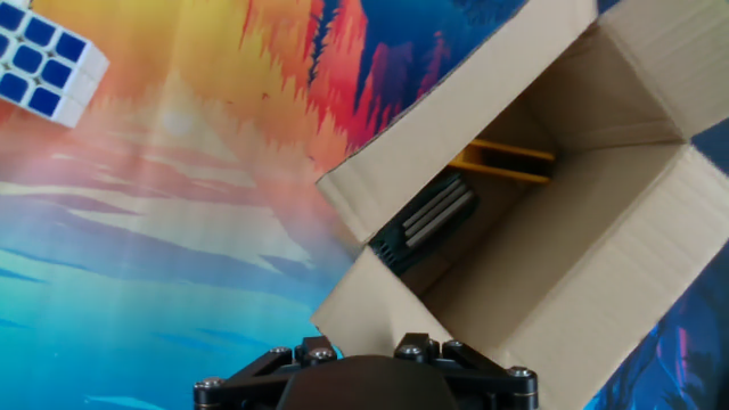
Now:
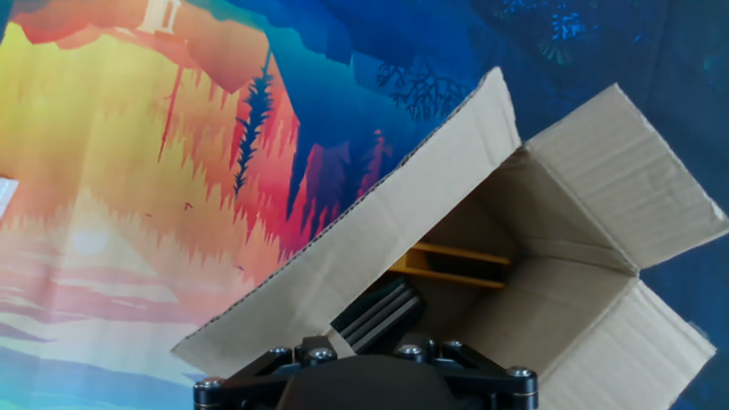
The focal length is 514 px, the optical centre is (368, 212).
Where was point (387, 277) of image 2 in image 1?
[445, 172]
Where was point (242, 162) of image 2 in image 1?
[314, 56]
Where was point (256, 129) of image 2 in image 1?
[328, 25]
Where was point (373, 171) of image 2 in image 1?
[432, 71]
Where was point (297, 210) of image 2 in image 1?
[363, 105]
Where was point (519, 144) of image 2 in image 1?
[595, 17]
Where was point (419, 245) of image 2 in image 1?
[476, 141]
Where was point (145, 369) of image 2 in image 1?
[225, 248]
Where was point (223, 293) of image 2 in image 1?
[297, 180]
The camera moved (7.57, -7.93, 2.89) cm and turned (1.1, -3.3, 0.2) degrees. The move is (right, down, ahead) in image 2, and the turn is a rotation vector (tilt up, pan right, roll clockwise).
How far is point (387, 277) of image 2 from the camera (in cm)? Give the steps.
Match in image 1: (445, 172)
Lens distortion: small
Corrected for the turn = (445, 172) rotated by (-1.1, 3.3, -0.2) degrees = (475, 181)
Disparity in y = 181 - 277 = -96 px
Pixels from centre = 181 - 212 = -31 px
Depth = (focal length * move down - pixels from centre * move ahead) / disparity = (514 * (-7.93) - (-31) * 2.89) / (-96) = (-4076.02 - (-89.59)) / (-96) = -3986.43 / (-96) = 41.5 cm
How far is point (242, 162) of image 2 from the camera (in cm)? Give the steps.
Match in image 1: (314, 56)
Lens distortion: small
Corrected for the turn = (314, 56) rotated by (-1.1, 3.3, -0.2) degrees = (343, 68)
Disparity in x = 343 - 242 = 101 px
Pixels from centre = 343 - 368 = -25 px
Depth = (focal length * move right - pixels from centre * move ahead) / disparity = (514 * 7.57 - (-25) * 2.89) / 101 = (3890.98 - (-72.25)) / 101 = 3963.23 / 101 = 39.2 cm
